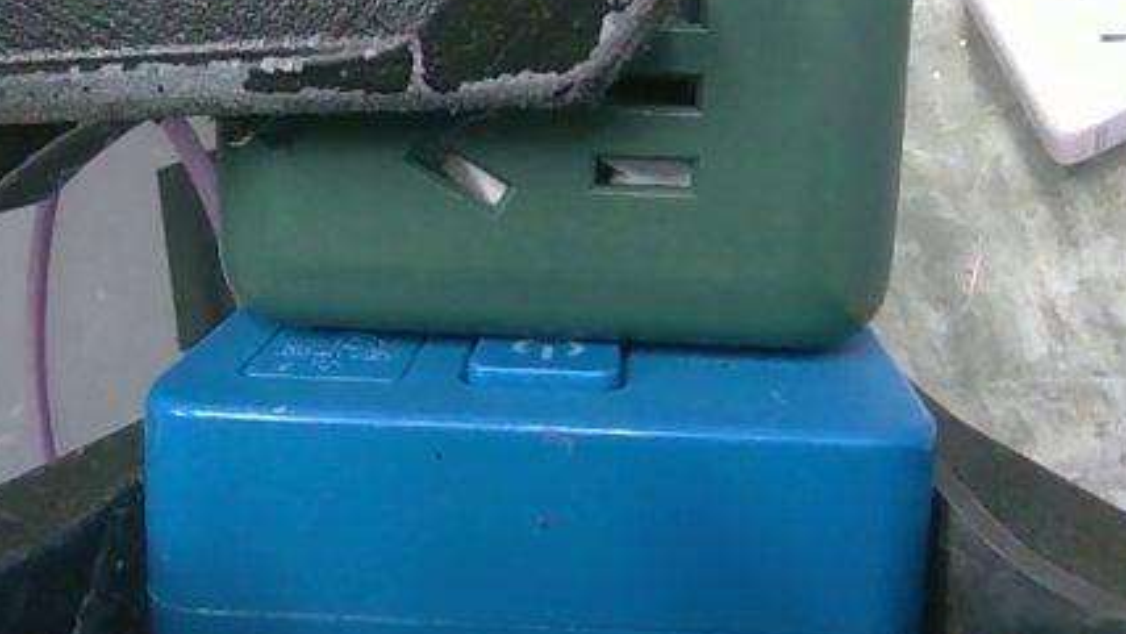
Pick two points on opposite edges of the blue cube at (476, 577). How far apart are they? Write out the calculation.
Real size: about 5.8 cm
Endpoints: (151, 577), (922, 577)
Size in pixels = 922 - 151 = 771 px
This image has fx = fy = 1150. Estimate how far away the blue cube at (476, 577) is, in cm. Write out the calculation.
Depth = focal length * real size / size in pixels = 1150 * 5.8 / 771 = 8.7 cm
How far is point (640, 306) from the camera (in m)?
0.091
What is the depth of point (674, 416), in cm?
8.5
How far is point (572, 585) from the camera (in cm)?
8.5
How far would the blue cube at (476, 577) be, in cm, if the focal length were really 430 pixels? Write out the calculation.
Depth = focal length * real size / size in pixels = 430 * 5.8 / 771 = 3.2 cm
